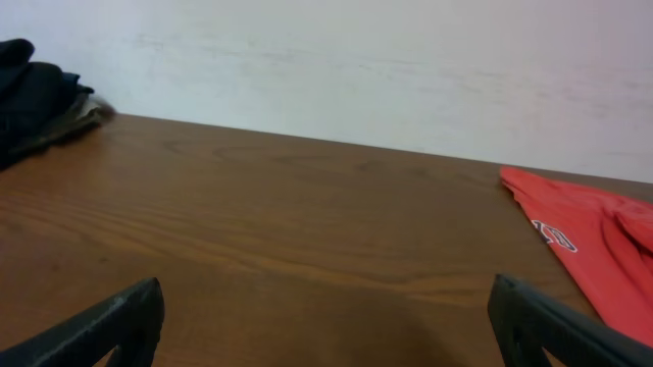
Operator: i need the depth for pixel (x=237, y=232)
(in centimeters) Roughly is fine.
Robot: roughly 37 cm
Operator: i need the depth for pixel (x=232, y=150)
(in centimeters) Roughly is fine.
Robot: roughly 55 cm
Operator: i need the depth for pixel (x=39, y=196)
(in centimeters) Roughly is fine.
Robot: roughly 40 cm
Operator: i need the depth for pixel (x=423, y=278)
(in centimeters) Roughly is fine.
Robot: roughly 34 cm
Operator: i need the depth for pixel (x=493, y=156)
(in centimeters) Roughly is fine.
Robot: roughly 57 cm
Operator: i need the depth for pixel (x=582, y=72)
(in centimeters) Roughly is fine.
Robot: roughly 49 cm
